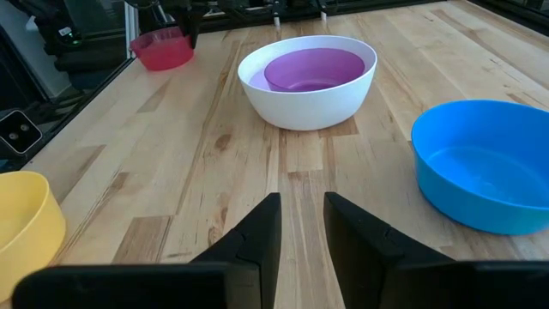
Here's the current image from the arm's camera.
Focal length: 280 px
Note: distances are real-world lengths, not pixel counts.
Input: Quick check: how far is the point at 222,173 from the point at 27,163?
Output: Around 26.6 cm.
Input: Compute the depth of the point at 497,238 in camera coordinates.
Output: 19.8 cm.
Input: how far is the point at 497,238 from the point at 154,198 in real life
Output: Roughly 29.0 cm in a straight line.
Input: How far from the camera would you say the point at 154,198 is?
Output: 27.4 cm.
